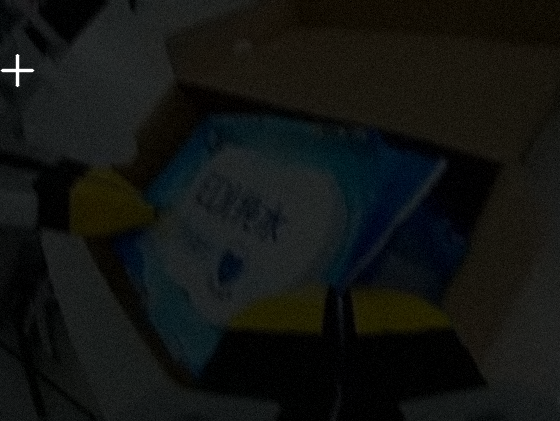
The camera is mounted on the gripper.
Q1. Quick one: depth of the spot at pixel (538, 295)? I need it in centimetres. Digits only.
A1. 18.6

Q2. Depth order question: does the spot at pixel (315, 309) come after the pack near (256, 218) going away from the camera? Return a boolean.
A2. False

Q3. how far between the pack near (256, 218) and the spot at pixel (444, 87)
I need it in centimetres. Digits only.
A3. 12.4

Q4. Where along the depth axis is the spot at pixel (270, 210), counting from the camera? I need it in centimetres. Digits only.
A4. 16.3

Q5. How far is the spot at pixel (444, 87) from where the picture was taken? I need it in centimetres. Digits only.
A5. 20.7

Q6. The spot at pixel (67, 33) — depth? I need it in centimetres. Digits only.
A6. 225.3

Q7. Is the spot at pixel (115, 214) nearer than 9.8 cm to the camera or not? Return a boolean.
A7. False

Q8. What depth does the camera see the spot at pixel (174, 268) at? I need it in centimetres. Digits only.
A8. 19.5

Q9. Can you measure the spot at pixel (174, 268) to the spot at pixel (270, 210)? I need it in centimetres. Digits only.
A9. 6.3

